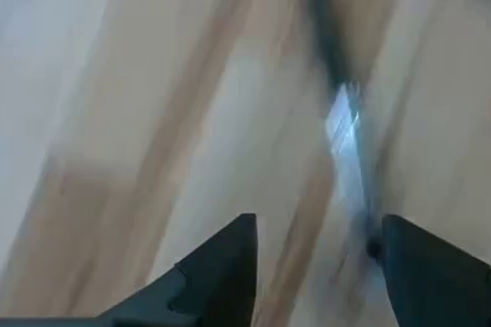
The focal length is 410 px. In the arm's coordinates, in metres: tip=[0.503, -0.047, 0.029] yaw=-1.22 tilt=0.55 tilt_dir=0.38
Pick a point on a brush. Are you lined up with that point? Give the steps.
Brush: at (343, 142)
Spot straight below the gripper: (323, 237)
Gap right in the image ≈ 0.006 m
Gap up in the image ≈ 0.029 m
Image right, in the arm's axes = (cos(yaw), sin(yaw)) = (cos(-1.22), sin(-1.22)) = (0.344, -0.939)
Image up, in the arm's axes = (-sin(yaw), cos(yaw)) = (0.939, 0.344)
Move = gap right × image right + gap up × image up = 0.006 × (0.344, -0.939) + 0.029 × (0.939, 0.344) = (0.029, 0.004) m
New position = tip + move = (0.503, -0.047) + (0.029, 0.004) = (0.532, -0.043) m
Distance to move = √(0.029² + 0.004²) = 0.029 m
Lined up (within 0.02 m)? 0.029 ≥ 0.02, so no
